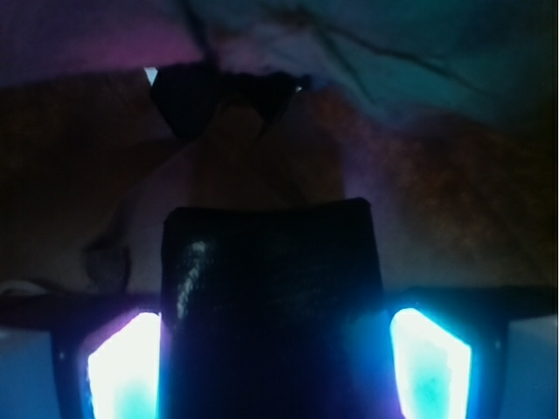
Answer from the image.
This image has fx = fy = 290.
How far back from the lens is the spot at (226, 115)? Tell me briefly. Roughly 7.3 centimeters.
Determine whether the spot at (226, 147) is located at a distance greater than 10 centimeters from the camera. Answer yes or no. No
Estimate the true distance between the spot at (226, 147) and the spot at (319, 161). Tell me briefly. The distance is about 2.4 centimeters.
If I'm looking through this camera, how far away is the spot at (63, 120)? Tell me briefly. It's 6.4 centimeters away.
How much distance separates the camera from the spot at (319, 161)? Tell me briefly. 7.3 centimeters from the camera.
